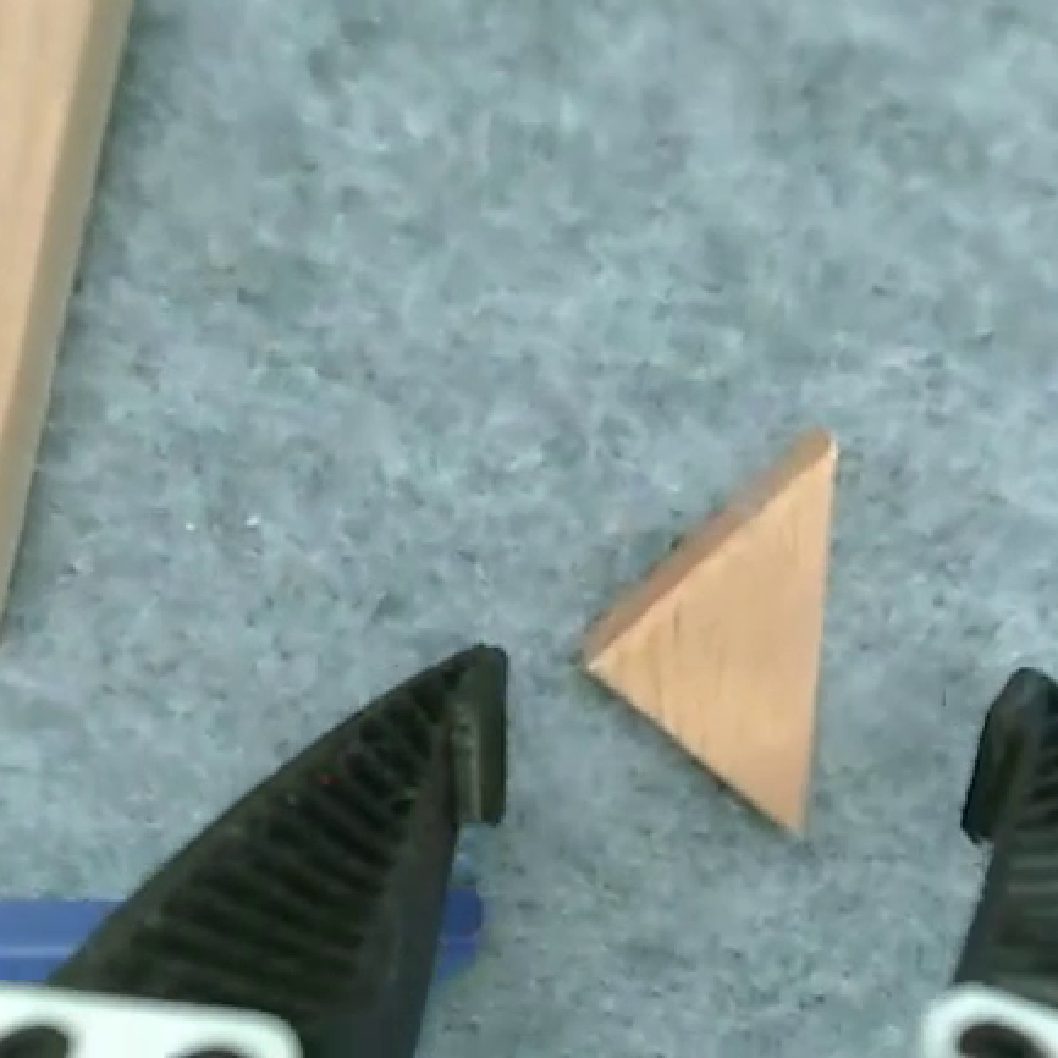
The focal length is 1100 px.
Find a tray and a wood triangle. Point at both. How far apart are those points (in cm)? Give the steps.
Tray: pixel (6, 252), depth ≈ 10.3 cm
Wood triangle: pixel (731, 631), depth ≈ 11.5 cm
Gap across the image ≈ 7.8 cm
Depth gap = 11.5 − 10.3 = 1.2 cm
Straight-line distance = √(gap across the image² + depth gap²) = √(7.8² + 1.2²) = 7.9 cm
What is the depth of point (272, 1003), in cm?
7.7
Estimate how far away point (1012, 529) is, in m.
0.120
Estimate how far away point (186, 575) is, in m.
0.124
